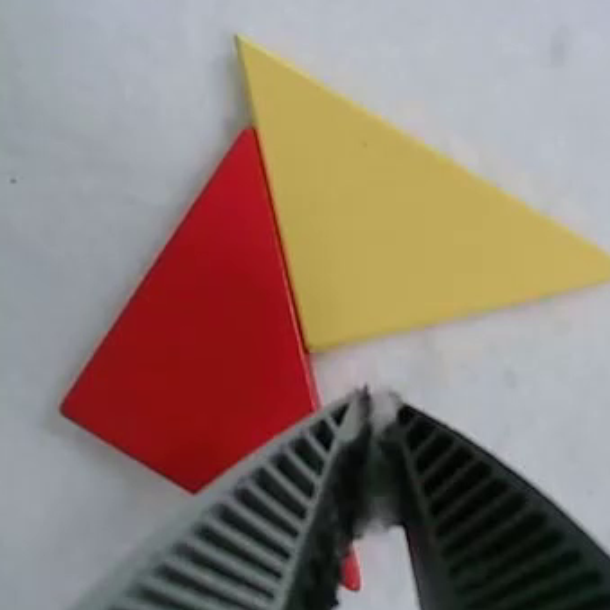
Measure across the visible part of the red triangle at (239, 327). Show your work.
True span ~ 3.7 cm
Edges: (151, 268), (310, 374)
Span in the image = sqrt((310 - 151)**2 + (374 - 268)**2) = 191 px
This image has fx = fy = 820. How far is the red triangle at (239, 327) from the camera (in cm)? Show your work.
Depth = focal length * true span / span in the image = 820 * 3.7 / 191 = 15.9 cm
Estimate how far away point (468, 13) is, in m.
0.16
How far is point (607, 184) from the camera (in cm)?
16.0
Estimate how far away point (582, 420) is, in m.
0.16
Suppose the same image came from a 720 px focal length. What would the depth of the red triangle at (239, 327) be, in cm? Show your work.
Depth = focal length * true span / span in the image = 720 * 3.7 / 191 = 13.9 cm
